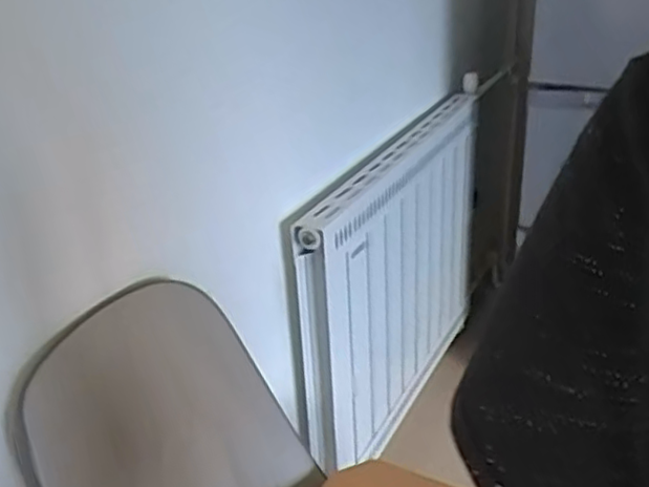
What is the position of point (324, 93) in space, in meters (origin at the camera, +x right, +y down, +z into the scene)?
(0.000, -0.263, 1.257)

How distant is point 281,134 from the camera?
1.159 metres

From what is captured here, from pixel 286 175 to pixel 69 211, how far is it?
396mm

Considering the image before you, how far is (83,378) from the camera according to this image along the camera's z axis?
0.799 metres

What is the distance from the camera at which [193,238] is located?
1160mm

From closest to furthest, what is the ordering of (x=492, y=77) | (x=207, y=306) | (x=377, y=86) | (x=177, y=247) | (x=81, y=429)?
(x=81, y=429) → (x=207, y=306) → (x=177, y=247) → (x=377, y=86) → (x=492, y=77)

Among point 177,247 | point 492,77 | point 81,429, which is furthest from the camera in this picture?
point 492,77

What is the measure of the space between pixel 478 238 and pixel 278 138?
1.301 meters

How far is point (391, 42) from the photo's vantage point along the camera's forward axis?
151.9cm

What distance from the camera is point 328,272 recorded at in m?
1.212

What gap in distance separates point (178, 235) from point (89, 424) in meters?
0.388

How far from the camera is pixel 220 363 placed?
94.7cm

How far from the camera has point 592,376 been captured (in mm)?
245

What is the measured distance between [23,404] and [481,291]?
66.10 inches

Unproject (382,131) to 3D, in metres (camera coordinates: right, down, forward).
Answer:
(0.124, -0.240, 1.536)

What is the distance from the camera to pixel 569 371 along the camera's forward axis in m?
0.255

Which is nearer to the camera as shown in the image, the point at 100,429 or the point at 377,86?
the point at 100,429

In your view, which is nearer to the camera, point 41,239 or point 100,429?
point 100,429

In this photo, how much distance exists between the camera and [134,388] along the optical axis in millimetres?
853

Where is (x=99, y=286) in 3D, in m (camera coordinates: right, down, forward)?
(-0.372, 0.070, 1.169)

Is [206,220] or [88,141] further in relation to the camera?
[206,220]

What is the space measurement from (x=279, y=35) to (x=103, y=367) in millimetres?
522

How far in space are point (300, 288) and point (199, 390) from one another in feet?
1.203
